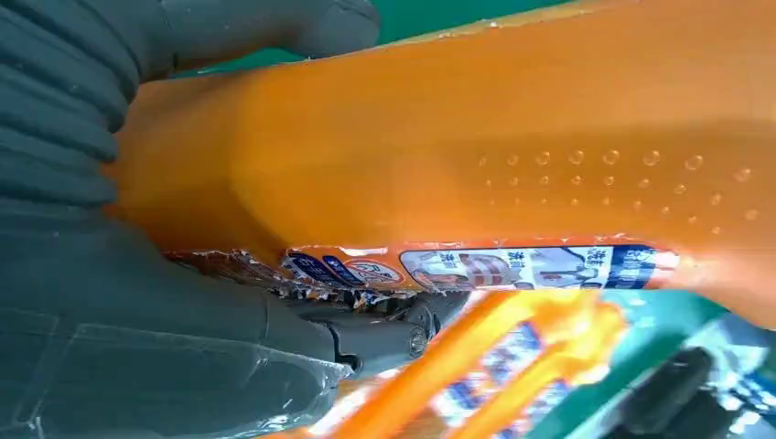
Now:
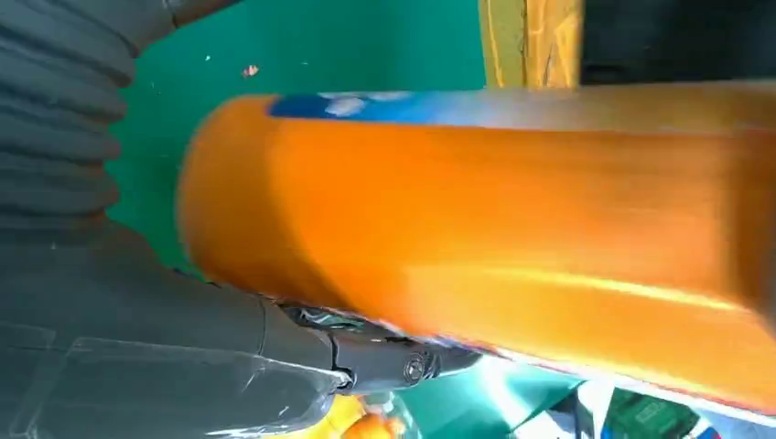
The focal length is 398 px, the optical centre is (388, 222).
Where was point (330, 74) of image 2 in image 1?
out of view
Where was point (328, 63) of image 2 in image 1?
out of view
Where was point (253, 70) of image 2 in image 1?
out of view
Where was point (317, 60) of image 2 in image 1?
out of view
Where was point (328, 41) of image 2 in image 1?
out of view
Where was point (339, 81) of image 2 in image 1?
out of view
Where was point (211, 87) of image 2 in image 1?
out of view
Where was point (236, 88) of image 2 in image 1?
out of view
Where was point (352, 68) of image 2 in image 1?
out of view
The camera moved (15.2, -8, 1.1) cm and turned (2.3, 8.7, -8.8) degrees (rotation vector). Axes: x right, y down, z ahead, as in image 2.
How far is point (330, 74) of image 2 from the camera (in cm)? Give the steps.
Same point in image 1: out of view, so can't triangulate
Depth by eye ≈ 22.7 cm
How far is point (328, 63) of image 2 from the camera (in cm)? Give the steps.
Same point in image 1: out of view, so can't triangulate
Depth by eye ≈ 22.3 cm
